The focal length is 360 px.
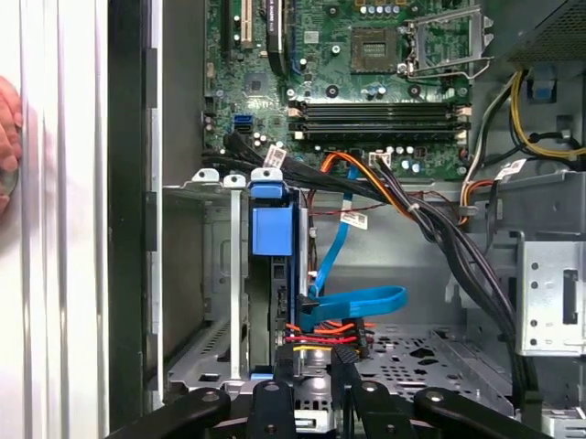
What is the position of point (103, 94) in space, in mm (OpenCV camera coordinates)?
(-194, -134, 371)

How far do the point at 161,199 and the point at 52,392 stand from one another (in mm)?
319

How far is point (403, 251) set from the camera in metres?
0.355

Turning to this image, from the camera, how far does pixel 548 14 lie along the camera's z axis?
232mm

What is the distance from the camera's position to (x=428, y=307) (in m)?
0.353

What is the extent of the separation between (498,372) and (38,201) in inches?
17.76

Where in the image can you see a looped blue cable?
(352, 303)

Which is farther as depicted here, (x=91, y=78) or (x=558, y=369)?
(x=91, y=78)

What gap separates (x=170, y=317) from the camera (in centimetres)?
25.4

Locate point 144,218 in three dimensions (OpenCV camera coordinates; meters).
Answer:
(-0.078, -0.004, 0.191)

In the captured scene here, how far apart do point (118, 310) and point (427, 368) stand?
222mm

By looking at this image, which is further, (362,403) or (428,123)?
(428,123)

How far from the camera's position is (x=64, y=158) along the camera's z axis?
0.374 meters

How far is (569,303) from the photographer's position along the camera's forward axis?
0.188 metres

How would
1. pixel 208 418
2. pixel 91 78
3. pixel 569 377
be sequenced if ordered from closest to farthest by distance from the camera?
pixel 208 418 < pixel 569 377 < pixel 91 78

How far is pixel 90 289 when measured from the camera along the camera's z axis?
1.226 feet

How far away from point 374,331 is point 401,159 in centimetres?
16.7

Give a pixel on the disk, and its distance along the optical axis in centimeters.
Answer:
(272, 230), 20.1 centimeters

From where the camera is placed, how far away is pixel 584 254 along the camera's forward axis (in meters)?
0.187
